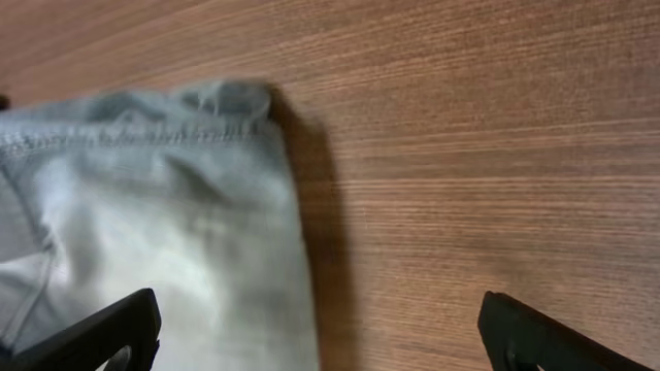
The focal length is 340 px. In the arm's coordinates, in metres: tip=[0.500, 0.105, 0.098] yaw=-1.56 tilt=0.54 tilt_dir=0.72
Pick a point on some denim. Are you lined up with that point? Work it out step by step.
Denim: pixel (150, 202)
Spot straight below the gripper: (394, 240)
Offset right in the image ≈ -0.182 m
Offset up in the image ≈ 0.015 m
Image right, in the arm's axes = (cos(yaw), sin(yaw)) = (cos(-1.56), sin(-1.56)) = (0.011, -1.000)
Image up, in the arm's axes = (-sin(yaw), cos(yaw)) = (1.000, 0.011)
Move = offset right × image right + offset up × image up = -0.182 × (0.011, -1.000) + 0.015 × (1.000, 0.011) = (0.013, 0.182) m
Goal = tip + move = (0.500, 0.105) + (0.013, 0.182) = (0.513, 0.287) m
Distance to move = √(0.013² + 0.182²) = 0.182 m
Lined up (within 0.02 m)? 0.182 ≥ 0.02, so no
